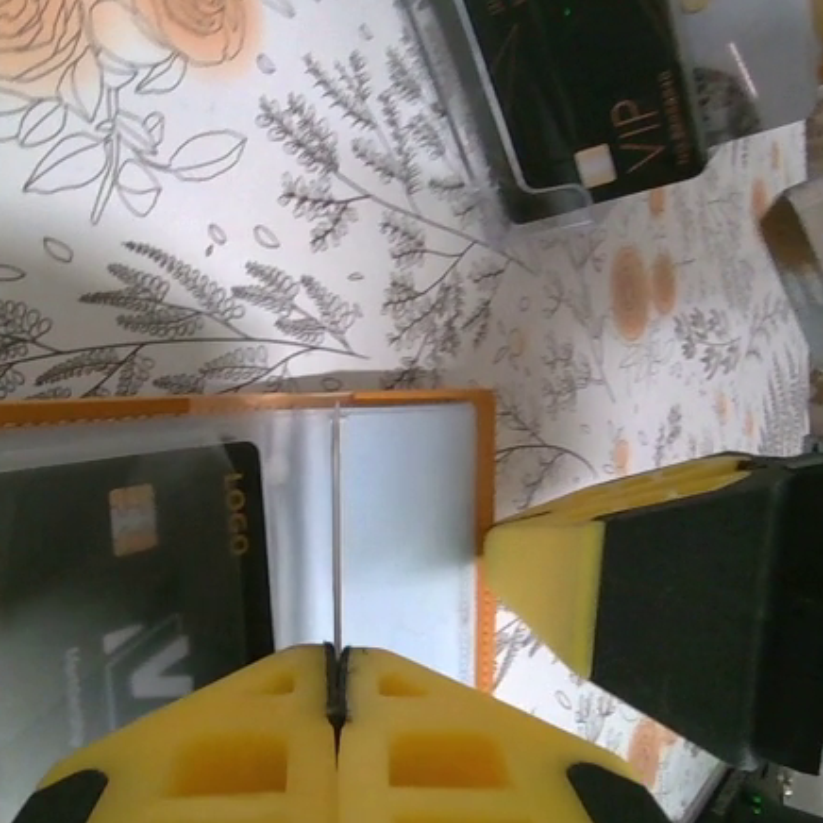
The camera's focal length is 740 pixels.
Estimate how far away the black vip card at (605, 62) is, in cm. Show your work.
True span ≈ 4.6 cm
Edges: (490, 90), (675, 46)
Span in pixels = √((675 - 490)² + (90 - 46)²) = 190 px
Depth = focal length × true span / span in pixels = 740 × 4.6 / 190 = 17.9 cm
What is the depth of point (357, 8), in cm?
17.7
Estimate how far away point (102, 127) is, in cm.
12.9
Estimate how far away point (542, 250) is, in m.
0.246
